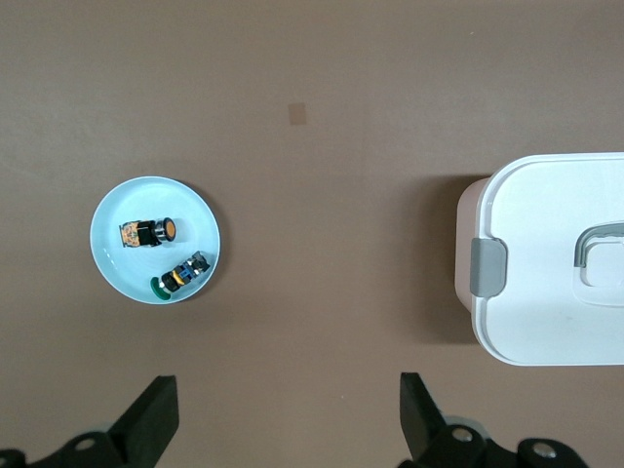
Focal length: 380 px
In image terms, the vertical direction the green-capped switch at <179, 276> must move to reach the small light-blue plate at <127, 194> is up.
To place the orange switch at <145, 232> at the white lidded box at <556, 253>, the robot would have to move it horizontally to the right in the image.
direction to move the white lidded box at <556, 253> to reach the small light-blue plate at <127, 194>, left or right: left
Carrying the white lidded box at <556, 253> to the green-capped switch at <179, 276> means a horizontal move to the left in the frame.
